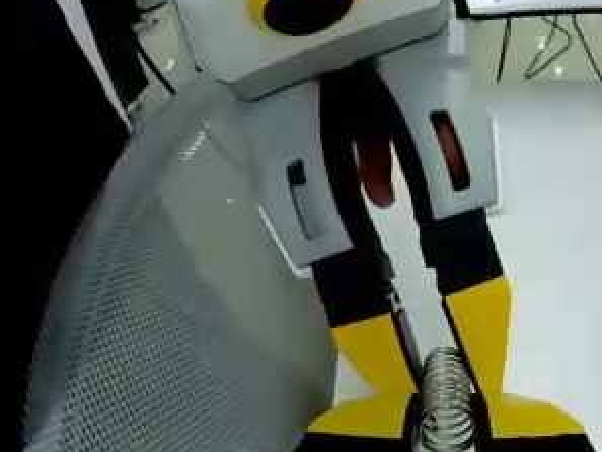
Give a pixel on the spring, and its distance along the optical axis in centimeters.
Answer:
(446, 400), 11.3 centimeters

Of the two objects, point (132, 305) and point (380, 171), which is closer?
point (380, 171)

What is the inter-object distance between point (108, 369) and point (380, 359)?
0.163 metres

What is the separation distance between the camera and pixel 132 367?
0.229 meters

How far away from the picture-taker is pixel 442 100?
126 millimetres

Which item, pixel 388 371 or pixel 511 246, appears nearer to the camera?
pixel 388 371

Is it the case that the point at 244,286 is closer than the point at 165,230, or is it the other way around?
the point at 165,230

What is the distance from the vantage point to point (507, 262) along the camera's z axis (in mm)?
309

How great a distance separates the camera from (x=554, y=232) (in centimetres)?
31.3

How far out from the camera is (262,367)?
0.312m

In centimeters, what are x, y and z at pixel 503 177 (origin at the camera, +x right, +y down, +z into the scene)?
(19.1, -4.7, 37.4)

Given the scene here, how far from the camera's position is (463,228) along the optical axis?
4.88 inches

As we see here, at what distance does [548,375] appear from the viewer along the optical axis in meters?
0.238

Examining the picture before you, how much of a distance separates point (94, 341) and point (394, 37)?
209mm

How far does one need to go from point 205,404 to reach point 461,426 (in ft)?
0.659

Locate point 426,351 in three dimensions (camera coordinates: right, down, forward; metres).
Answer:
(0.084, 0.089, 0.283)

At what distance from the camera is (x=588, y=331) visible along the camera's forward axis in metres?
0.246

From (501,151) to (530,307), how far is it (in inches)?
7.55
